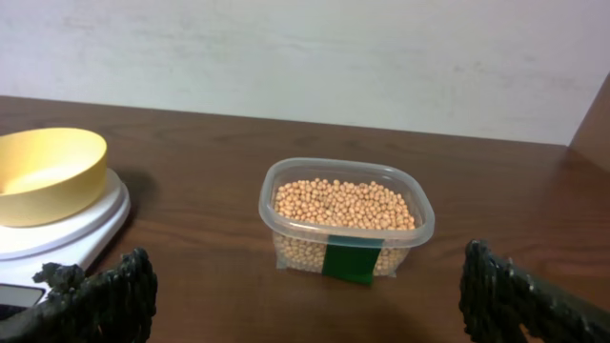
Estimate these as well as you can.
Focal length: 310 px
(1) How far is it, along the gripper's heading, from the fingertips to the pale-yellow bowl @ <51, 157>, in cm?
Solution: Looks like 22.6 cm.
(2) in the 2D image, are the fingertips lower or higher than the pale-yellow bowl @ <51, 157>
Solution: In the 2D image, the fingertips appear lower than the pale-yellow bowl @ <51, 157>.
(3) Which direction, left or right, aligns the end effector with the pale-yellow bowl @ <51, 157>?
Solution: I'd say left.
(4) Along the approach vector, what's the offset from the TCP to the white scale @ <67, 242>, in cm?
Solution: Roughly 14.7 cm.
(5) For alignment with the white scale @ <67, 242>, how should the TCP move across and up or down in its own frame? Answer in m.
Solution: Move the gripper 0.209 m left and 0.100 m down.
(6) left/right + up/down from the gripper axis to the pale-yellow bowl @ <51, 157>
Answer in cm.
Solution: You'd move 26.6 cm left and 5.1 cm down.
